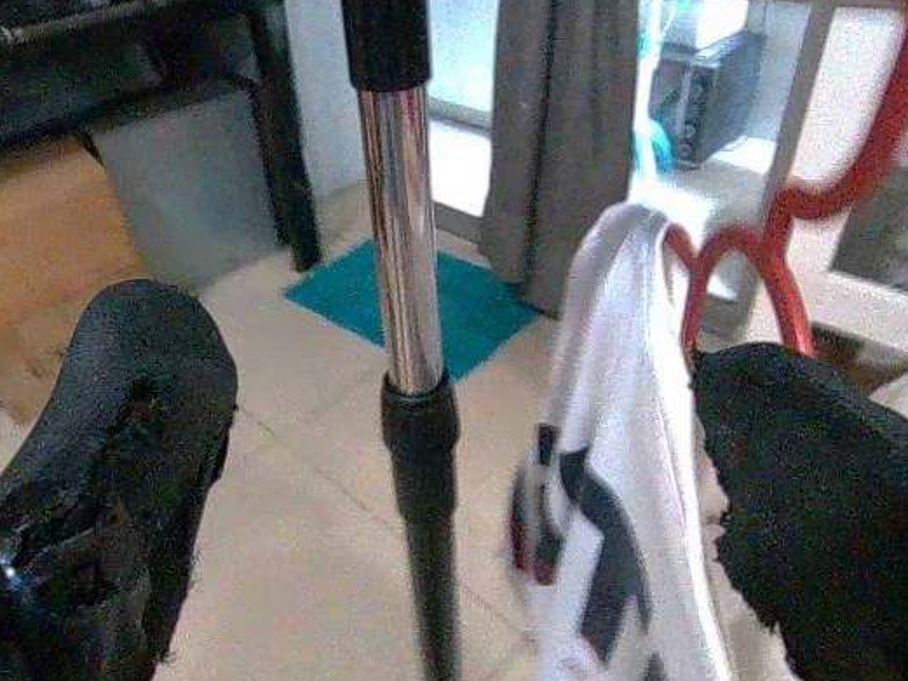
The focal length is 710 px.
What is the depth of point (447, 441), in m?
0.299
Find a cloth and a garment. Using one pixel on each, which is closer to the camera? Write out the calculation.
Cloth: at (565, 51), depth ≈ 103.7 cm
Garment: at (844, 544), depth ≈ 7.4 cm
Depths: 7.4 < 103.7
Closer: garment
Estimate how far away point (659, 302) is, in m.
0.246
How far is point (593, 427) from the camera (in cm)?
29.2
